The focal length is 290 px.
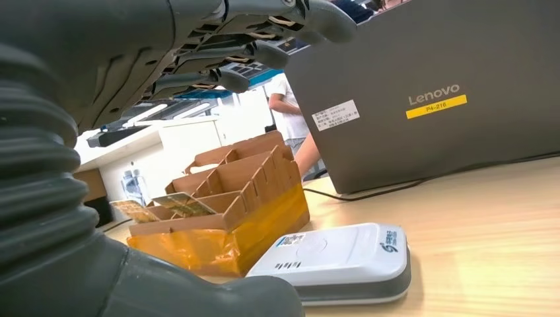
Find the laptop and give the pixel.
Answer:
(422, 92)

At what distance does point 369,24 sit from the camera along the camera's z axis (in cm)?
34.8

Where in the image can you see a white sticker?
[335, 115]

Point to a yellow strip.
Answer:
[436,106]

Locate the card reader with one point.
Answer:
(344, 253)
